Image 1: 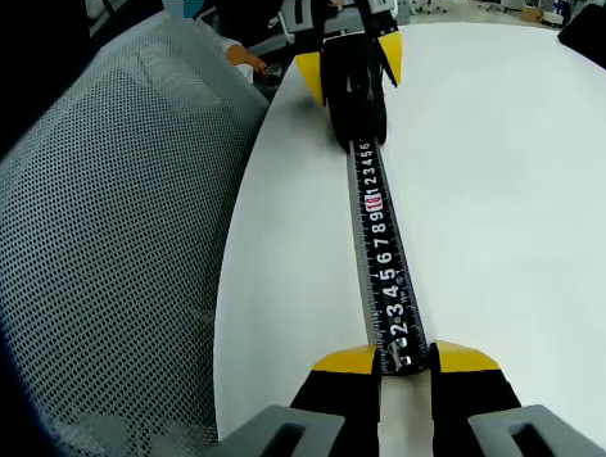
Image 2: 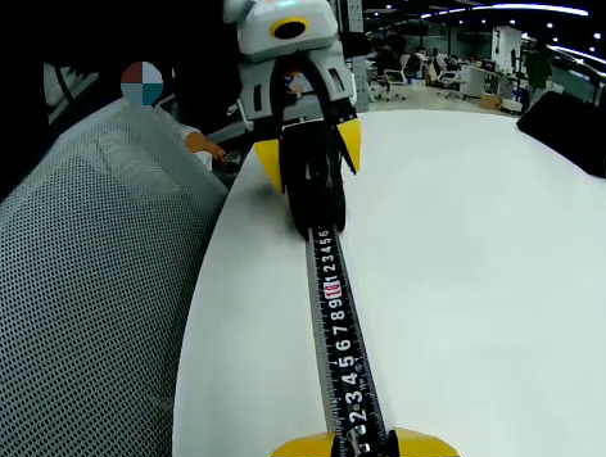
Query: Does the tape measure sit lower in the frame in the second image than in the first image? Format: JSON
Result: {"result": "yes"}
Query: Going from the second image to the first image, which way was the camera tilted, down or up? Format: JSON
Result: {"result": "down"}
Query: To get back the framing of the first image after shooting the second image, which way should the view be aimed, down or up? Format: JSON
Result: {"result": "down"}
